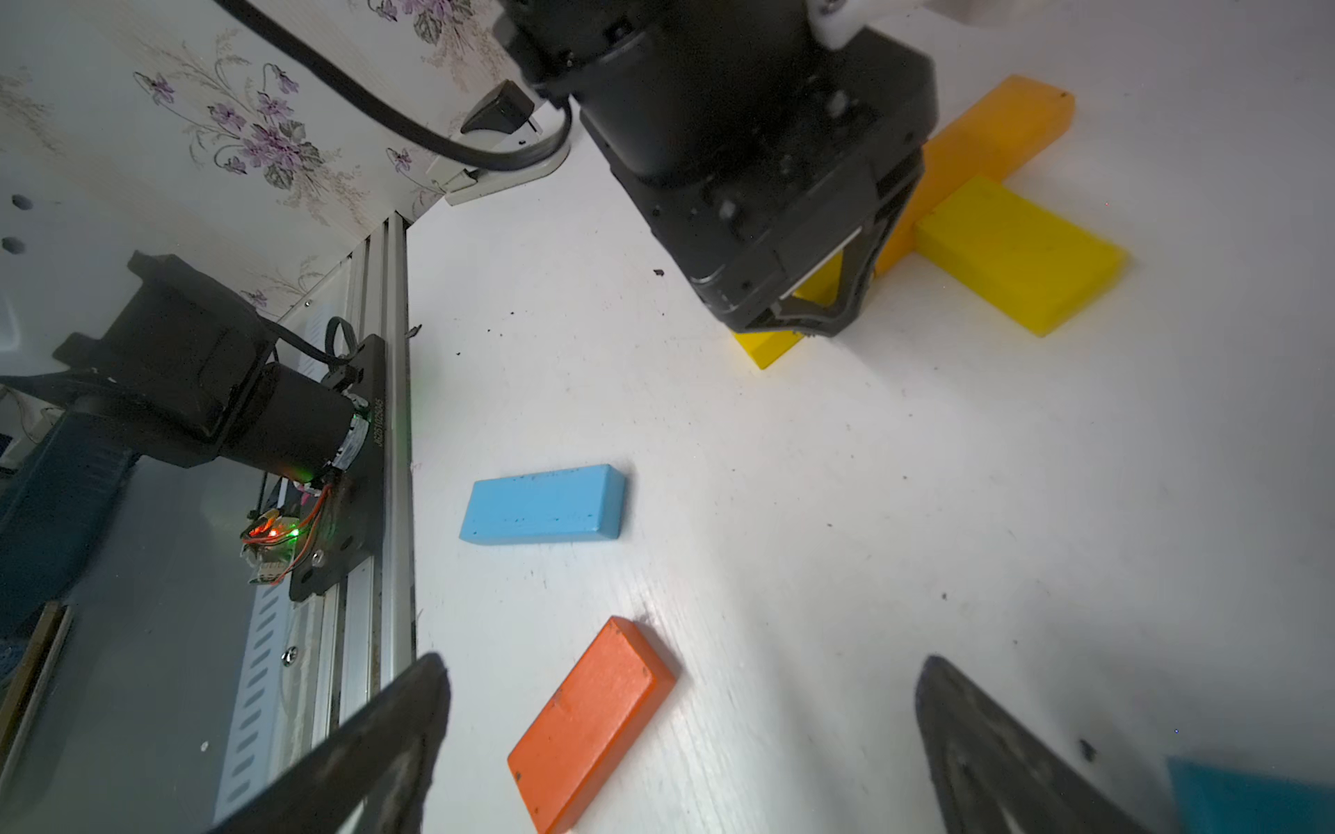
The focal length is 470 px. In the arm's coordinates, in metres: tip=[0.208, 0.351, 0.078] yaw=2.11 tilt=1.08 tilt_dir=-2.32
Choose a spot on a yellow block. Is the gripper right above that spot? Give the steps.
Yellow block: at (1026, 258)
Going straight down, the gripper lands at: (774, 697)
Error right in the image ≈ 0.105 m
Error up in the image ≈ 0.120 m
Image right, in the arm's axes = (cos(yaw), sin(yaw)) = (cos(2.11), sin(2.11)) = (-0.513, 0.858)
Image up, in the arm's axes = (-sin(yaw), cos(yaw)) = (-0.858, -0.513)
Move = error right * image right + error up * image up = 0.105 * (-0.513, 0.858) + 0.120 * (-0.858, -0.513) = (-0.157, 0.029) m
Goal = tip + move = (0.208, 0.351) + (-0.157, 0.029) = (0.051, 0.380) m
Distance to move = sqrt((-0.157)^2 + 0.029^2) = 0.160 m
Lined up (within 0.02 m)? 0.160 >= 0.02, so no
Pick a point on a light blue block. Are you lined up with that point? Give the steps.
Light blue block: at (563, 505)
Going straight down, the gripper lands at: (774, 697)
Error right in the image ≈ -0.085 m
Error up in the image ≈ 0.070 m
Image right, in the arm's axes = (cos(yaw), sin(yaw)) = (cos(2.11), sin(2.11)) = (-0.513, 0.858)
Image up, in the arm's axes = (-sin(yaw), cos(yaw)) = (-0.858, -0.513)
Move = error right * image right + error up * image up = -0.085 * (-0.513, 0.858) + 0.070 * (-0.858, -0.513) = (-0.016, -0.109) m
Goal = tip + move = (0.208, 0.351) + (-0.016, -0.109) = (0.192, 0.242) m
Distance to move = sqrt((-0.016)^2 + (-0.109)^2) = 0.110 m
Lined up (within 0.02 m)? 0.110 >= 0.02, so no
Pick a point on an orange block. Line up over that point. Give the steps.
Orange block: at (567, 754)
Going straight down, the gripper lands at: (774, 697)
Error right in the image ≈ -0.071 m
Error up in the image ≈ -0.016 m
Image right, in the arm's axes = (cos(yaw), sin(yaw)) = (cos(2.11), sin(2.11)) = (-0.513, 0.858)
Image up, in the arm's axes = (-sin(yaw), cos(yaw)) = (-0.858, -0.513)
Move = error right * image right + error up * image up = -0.071 * (-0.513, 0.858) + (-0.016) * (-0.858, -0.513) = (0.050, -0.053) m
Goal = tip + move = (0.208, 0.351) + (0.050, -0.053) = (0.258, 0.298) m
Distance to move = sqrt(0.050^2 + (-0.053)^2) = 0.073 m
Lined up already (within 0.02 m)? 0.073 >= 0.02, so no
